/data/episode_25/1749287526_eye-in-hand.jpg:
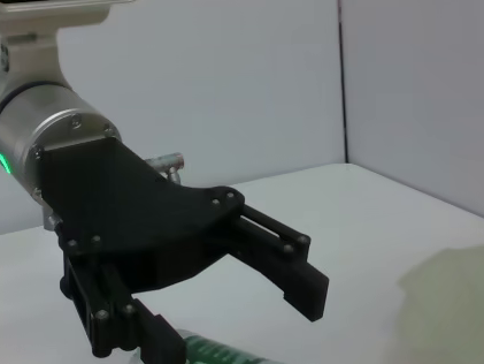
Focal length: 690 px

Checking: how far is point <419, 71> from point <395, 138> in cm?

Estimated: 9.8 centimetres.

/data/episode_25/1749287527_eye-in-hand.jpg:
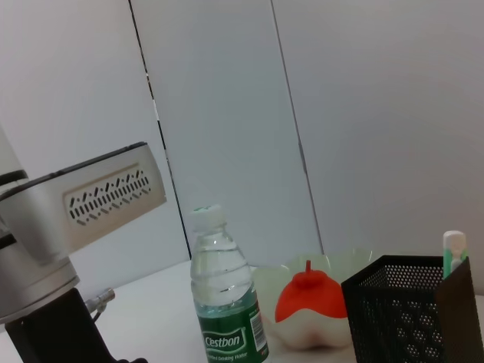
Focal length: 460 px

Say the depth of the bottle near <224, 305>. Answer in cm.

Roughly 42.2 centimetres from the viewpoint.

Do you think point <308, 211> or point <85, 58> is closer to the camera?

I'd say point <308, 211>.

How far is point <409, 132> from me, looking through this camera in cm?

Around 55.0 centimetres.

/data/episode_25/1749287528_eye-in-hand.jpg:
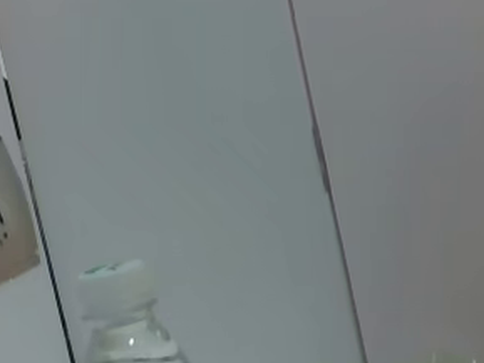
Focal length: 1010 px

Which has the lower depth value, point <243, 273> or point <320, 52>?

Looks like point <320, 52>.

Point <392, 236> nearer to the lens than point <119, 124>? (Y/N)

Y

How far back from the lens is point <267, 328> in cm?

Looks like 78.2 centimetres.

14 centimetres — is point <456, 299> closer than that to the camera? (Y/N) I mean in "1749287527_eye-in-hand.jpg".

N

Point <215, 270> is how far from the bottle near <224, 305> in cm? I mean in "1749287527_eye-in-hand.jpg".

About 3.3 centimetres.

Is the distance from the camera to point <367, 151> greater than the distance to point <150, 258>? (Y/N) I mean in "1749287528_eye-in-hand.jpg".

N

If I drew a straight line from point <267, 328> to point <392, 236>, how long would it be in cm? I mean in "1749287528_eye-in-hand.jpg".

Roughly 16.0 centimetres in a straight line.

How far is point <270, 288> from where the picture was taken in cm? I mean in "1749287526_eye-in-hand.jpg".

Maybe 60.6 centimetres.

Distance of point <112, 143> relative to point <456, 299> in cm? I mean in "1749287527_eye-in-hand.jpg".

It comes to 75.4 centimetres.

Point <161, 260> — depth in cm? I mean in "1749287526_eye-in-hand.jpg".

The depth is 27.6 centimetres.

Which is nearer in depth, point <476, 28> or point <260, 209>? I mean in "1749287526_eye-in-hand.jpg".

Point <476, 28>.

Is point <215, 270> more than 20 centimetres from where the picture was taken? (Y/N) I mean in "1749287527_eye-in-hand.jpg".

Y

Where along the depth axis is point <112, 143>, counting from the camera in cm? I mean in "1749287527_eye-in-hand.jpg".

Looks like 94.2 centimetres.

